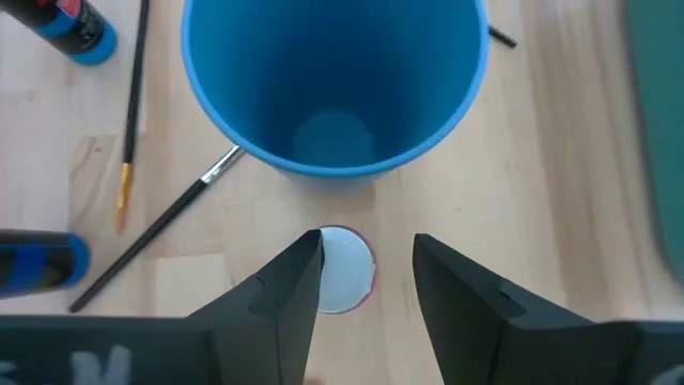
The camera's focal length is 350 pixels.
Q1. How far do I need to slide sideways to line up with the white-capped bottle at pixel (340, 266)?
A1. 1.0 centimetres left, roughly.

